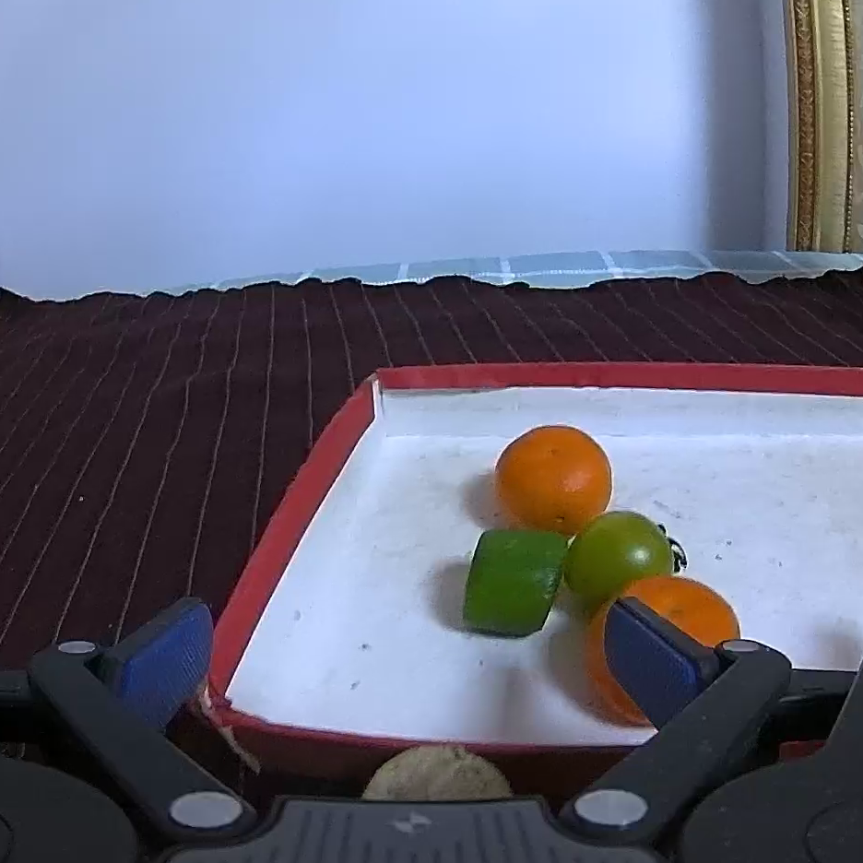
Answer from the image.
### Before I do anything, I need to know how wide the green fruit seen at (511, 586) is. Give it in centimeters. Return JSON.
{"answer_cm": 2.8}

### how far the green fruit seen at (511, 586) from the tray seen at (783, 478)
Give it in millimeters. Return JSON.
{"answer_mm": 149}

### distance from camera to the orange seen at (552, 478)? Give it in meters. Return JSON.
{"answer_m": 0.239}

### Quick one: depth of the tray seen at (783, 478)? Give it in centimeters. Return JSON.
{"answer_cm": 26.7}

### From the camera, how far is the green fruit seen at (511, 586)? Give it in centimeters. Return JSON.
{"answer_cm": 20.1}

